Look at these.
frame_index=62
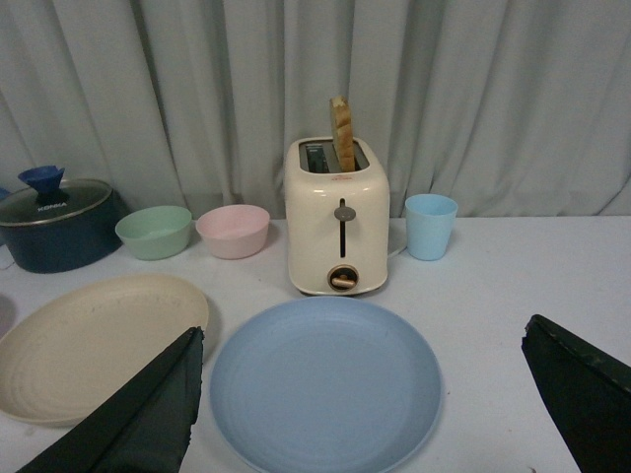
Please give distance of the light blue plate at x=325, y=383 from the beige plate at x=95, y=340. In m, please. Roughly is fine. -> 0.28 m
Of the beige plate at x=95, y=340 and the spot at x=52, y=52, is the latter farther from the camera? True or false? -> true
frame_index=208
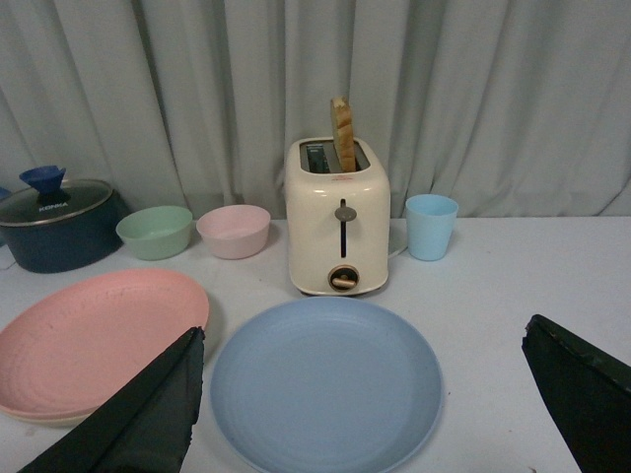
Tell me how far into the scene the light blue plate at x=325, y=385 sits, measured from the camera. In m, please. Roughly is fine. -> 0.40 m
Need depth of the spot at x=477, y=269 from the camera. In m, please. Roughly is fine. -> 0.58 m
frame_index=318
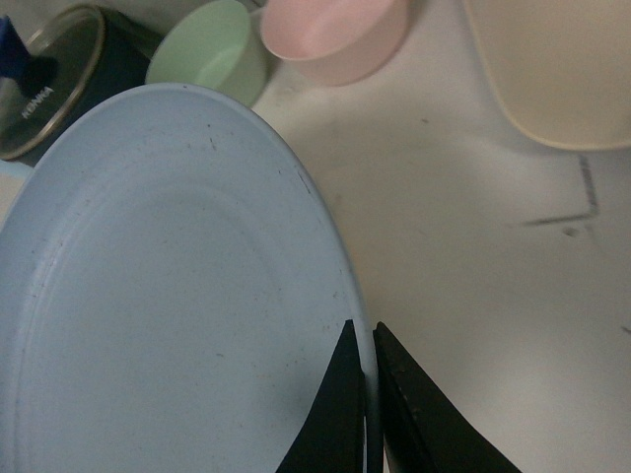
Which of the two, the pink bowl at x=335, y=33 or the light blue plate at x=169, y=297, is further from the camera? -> the pink bowl
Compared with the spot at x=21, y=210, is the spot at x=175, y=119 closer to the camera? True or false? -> true
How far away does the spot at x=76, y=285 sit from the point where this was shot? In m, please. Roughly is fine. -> 0.19 m
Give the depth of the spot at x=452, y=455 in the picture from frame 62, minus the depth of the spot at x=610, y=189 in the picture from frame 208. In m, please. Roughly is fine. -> -0.33 m
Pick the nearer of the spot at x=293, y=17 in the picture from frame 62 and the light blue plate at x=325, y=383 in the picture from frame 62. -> the light blue plate at x=325, y=383 in the picture from frame 62
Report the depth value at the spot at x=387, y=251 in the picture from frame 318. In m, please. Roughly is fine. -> 0.25 m
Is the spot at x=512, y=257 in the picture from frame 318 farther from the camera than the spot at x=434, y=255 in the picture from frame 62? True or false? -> false
